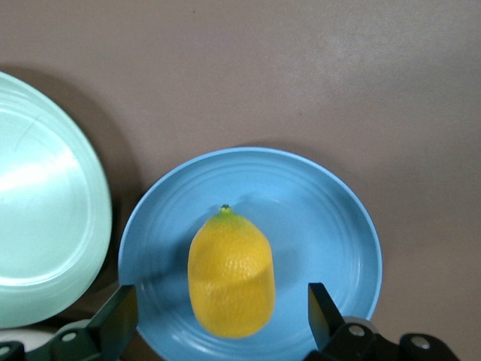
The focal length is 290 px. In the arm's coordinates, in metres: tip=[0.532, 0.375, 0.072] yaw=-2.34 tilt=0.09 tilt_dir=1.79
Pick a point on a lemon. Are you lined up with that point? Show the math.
Lemon: at (229, 267)
Going straight down, the gripper lands at: (225, 277)
Offset right in the picture ~ 0.002 m
Offset up in the picture ~ 0.005 m
Picture right, in the arm's axes = (cos(yaw), sin(yaw)) = (cos(-2.34), sin(-2.34)) = (-0.696, -0.718)
Picture up, in the arm's axes = (-sin(yaw), cos(yaw)) = (0.718, -0.696)
Move = offset right * picture right + offset up * picture up = 0.002 * (-0.696, -0.718) + 0.005 * (0.718, -0.696) = (0.002, -0.005) m
Goal = tip + move = (0.532, 0.375) + (0.002, -0.005) = (0.534, 0.370) m
Distance to move = sqrt(0.002**2 + (-0.005)**2) = 0.005 m
Lined up (within 0.02 m)? 0.005 < 0.02, so yes
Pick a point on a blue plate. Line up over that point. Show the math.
Blue plate: at (316, 225)
Going straight down, the gripper lands at: (225, 277)
Offset right in the picture ~ 0.065 m
Offset up in the picture ~ 0.015 m
Picture right, in the arm's axes = (cos(yaw), sin(yaw)) = (cos(-2.34), sin(-2.34)) = (-0.696, -0.718)
Picture up, in the arm's axes = (-sin(yaw), cos(yaw)) = (0.718, -0.696)
Move = offset right * picture right + offset up * picture up = 0.065 * (-0.696, -0.718) + 0.015 * (0.718, -0.696) = (-0.034, -0.057) m
Goal = tip + move = (0.532, 0.375) + (-0.034, -0.057) = (0.498, 0.318) m
Distance to move = sqrt((-0.034)**2 + (-0.057)**2) = 0.066 m
Already lined up (within 0.02 m)? 0.066 >= 0.02, so no
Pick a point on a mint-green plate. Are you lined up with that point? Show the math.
Mint-green plate: at (55, 207)
Going straight down, the gripper lands at: (225, 277)
Offset right in the picture ~ -0.137 m
Offset up in the picture ~ 0.029 m
Picture right, in the arm's axes = (cos(yaw), sin(yaw)) = (cos(-2.34), sin(-2.34)) = (-0.696, -0.718)
Picture up, in the arm's axes = (-sin(yaw), cos(yaw)) = (0.718, -0.696)
Move = offset right * picture right + offset up * picture up = -0.137 * (-0.696, -0.718) + 0.029 * (0.718, -0.696) = (0.116, 0.078) m
Goal = tip + move = (0.532, 0.375) + (0.116, 0.078) = (0.648, 0.453) m
Distance to move = sqrt(0.116**2 + 0.078**2) = 0.140 m
Lined up (within 0.02 m)? 0.140 >= 0.02, so no
